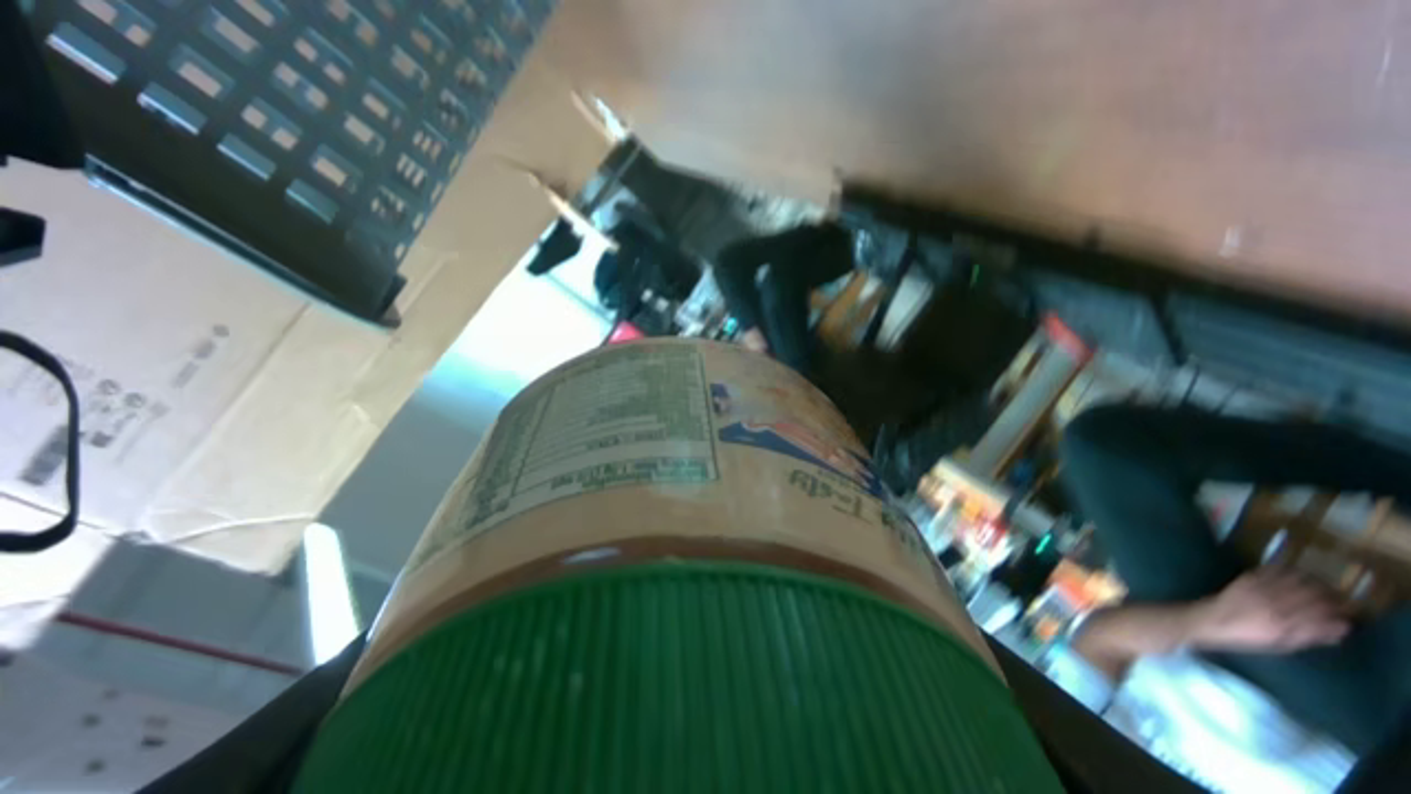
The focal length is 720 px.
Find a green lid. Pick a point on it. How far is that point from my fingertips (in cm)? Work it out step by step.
Where the fingertips would meet: pixel (697, 657), depth ≈ 9.5 cm
Green lid: pixel (664, 676), depth ≈ 5.5 cm
Ahead = object depth − fingertip depth = 5.5 − 9.5 = -4.0 cm
Right of the fingertips ≈ -0.2 cm
Down from the fingertips ≈ -1.3 cm
Distance = √(ahead² + right² + down²) = √((-4.0)² + (-0.2)² + (-1.3)²) = 4.2 cm
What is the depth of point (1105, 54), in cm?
25.6
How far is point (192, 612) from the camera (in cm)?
337.0
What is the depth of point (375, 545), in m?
4.070
